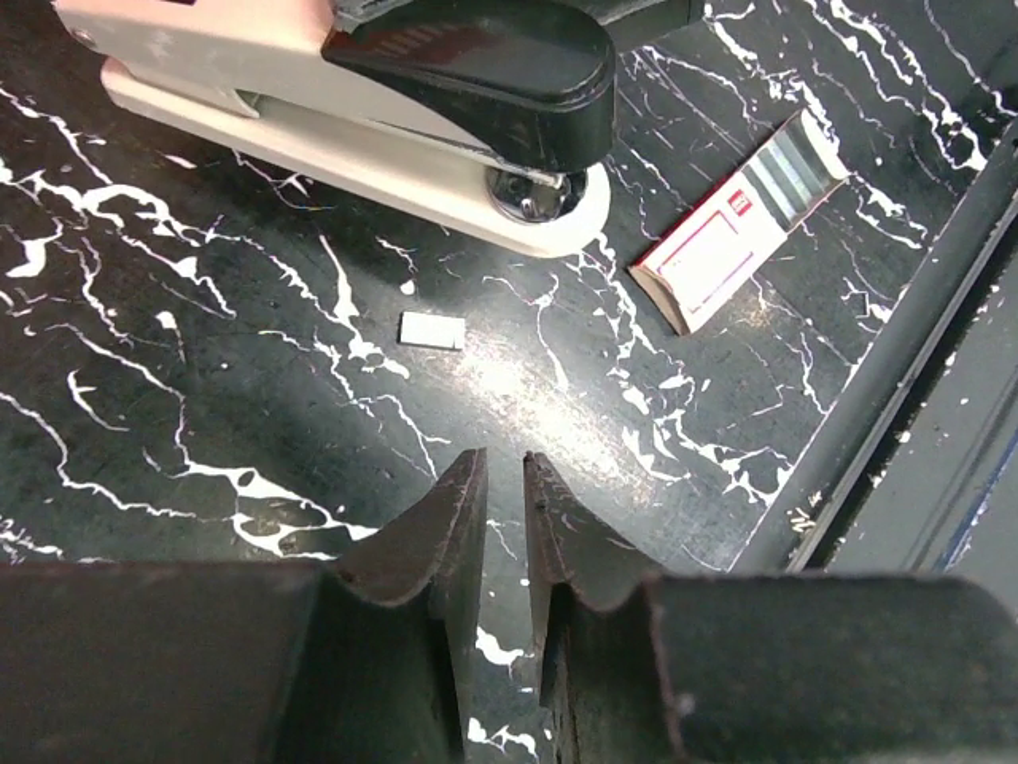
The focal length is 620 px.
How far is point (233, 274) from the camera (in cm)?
23.5
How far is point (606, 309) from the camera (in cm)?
27.4
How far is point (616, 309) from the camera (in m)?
0.276
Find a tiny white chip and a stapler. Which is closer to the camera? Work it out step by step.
Tiny white chip: pixel (422, 330), depth ≈ 24.7 cm
Stapler: pixel (457, 112), depth ≈ 13.8 cm
Comparison: 13.8 < 24.7
Closer to the camera: stapler
